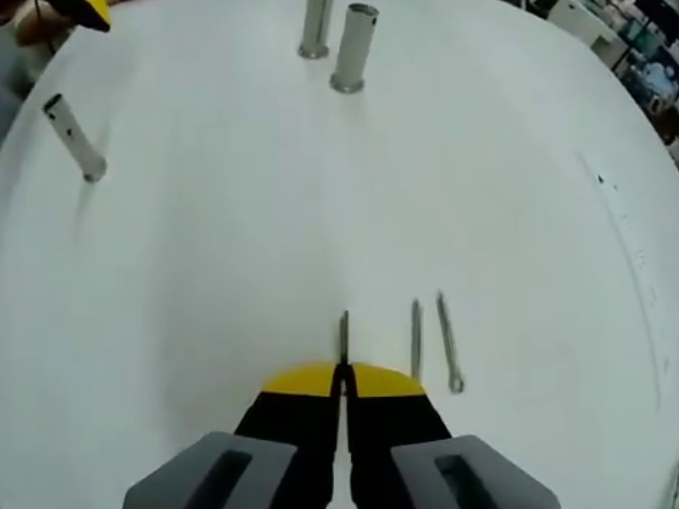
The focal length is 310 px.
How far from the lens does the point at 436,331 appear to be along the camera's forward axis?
0.146 metres

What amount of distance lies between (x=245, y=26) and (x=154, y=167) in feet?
0.596

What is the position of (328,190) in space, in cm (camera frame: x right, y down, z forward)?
(-0.6, -3.5, 16.6)

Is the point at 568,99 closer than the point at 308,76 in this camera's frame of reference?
No

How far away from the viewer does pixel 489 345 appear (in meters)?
0.147

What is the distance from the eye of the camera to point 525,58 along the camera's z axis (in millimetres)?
302

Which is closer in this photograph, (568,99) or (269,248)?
(269,248)

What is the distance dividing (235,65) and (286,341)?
0.677 ft

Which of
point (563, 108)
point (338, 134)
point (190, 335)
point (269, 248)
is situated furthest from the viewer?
point (563, 108)

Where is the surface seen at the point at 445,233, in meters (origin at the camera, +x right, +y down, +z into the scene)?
(0.061, -0.011, 0.168)

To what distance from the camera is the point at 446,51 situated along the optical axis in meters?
0.254

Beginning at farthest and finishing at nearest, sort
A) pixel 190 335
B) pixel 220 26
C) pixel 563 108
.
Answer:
1. pixel 563 108
2. pixel 220 26
3. pixel 190 335

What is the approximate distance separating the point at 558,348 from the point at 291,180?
197 millimetres

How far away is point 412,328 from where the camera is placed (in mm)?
145

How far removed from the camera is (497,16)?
0.360 metres

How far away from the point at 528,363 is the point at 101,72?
40.6 cm

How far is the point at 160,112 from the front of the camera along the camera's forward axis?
0.170 meters

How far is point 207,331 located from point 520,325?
168mm

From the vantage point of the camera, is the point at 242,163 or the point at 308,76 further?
the point at 308,76

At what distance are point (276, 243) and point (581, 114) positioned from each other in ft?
1.361

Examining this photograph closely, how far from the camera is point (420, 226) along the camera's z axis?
167 mm

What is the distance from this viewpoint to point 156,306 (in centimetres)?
12.7

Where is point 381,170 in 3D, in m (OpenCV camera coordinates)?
(0.026, -0.050, 0.177)
